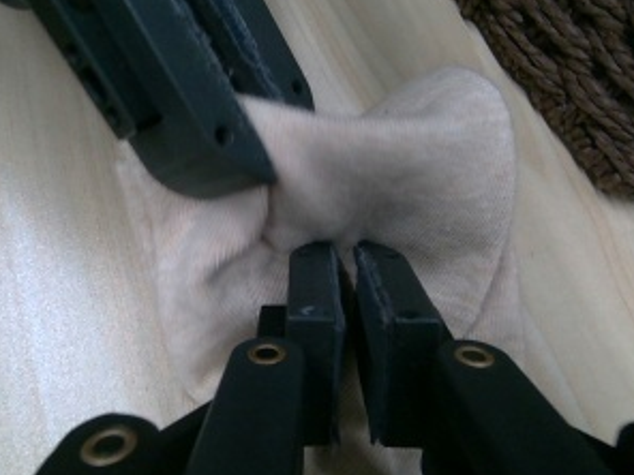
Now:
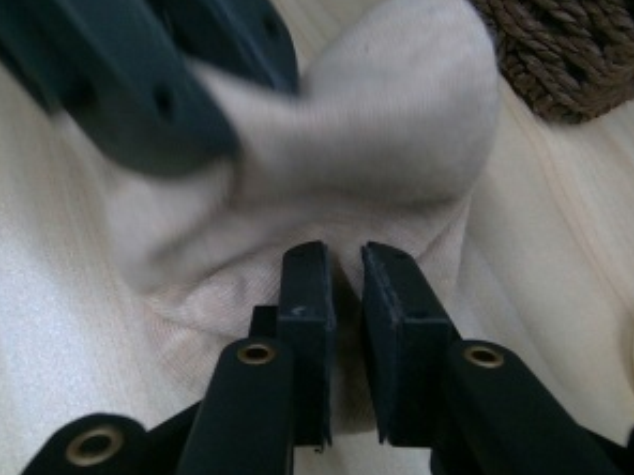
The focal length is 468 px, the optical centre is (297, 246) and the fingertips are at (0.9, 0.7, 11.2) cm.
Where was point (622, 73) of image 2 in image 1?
out of view
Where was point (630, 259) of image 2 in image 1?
out of view
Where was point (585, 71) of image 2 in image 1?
out of view
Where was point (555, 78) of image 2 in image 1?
[626, 158]
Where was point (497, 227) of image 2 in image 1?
[557, 306]
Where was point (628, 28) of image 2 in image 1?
out of view
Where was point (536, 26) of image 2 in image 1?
[612, 105]
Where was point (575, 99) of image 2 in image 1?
out of view
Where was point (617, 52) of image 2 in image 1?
out of view
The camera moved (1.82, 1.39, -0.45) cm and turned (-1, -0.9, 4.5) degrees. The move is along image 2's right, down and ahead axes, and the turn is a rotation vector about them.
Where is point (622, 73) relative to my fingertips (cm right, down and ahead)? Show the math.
Same point in image 1: out of view, so can't triangulate
Estimated depth ≈ 11.9 cm
Right of the camera = (x − centre x) × depth / focal length = (622 − 297) × 11.9 / 468 = 8.3 cm
Down from the camera = (y − centre y) × depth / focal length = (73 − 246) × 11.9 / 468 = -4.4 cm
From the fingertips = (right, down, depth) − fingertips = (8.3, -4.4, 11.9) − (0.9, 0.7, 11.2) = (7.4, -5.1, 0.7) cm
Between the fingers? no
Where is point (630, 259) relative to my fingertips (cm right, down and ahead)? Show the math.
Same point in image 1: out of view, so can't triangulate
Estimated depth ≈ 13.0 cm
Right of the camera ≈ 9.4 cm
Down from the camera ≈ 0.4 cm
From the fingertips = (right, down, depth) − fingertips = (9.4, 0.4, 13.0) − (0.9, 0.7, 11.2) = (8.5, -0.3, 1.8) cm
Between the fingers? no
